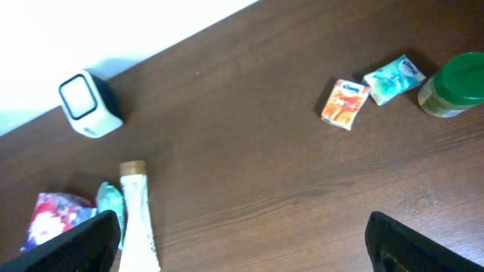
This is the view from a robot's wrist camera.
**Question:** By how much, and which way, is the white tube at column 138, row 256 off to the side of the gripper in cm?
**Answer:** Left: 18.6 centimetres

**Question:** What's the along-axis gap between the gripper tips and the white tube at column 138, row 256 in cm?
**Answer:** Roughly 23.9 centimetres

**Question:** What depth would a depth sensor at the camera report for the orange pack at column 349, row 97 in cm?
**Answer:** Roughly 40.2 centimetres

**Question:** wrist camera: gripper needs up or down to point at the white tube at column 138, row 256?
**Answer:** Down

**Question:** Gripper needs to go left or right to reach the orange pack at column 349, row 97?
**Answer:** Right

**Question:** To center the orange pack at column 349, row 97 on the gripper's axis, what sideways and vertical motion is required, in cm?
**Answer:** Right: 17.7 centimetres, then down: 3.8 centimetres

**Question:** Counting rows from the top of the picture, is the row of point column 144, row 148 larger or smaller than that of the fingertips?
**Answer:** Smaller

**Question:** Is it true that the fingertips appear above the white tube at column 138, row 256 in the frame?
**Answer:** Yes

